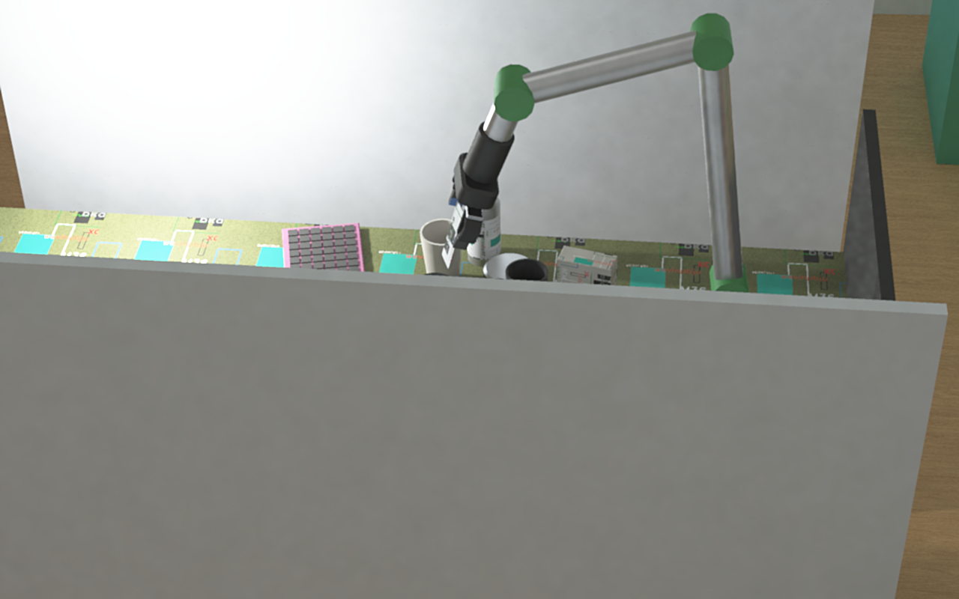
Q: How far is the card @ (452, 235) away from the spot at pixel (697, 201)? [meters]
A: 0.78 meters
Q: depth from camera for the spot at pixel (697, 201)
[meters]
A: 3.34 meters
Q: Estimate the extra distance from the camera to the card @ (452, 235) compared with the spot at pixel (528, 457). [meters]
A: 0.36 meters
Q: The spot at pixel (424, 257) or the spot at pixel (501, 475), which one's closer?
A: the spot at pixel (501, 475)
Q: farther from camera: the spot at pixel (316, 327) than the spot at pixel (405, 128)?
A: no
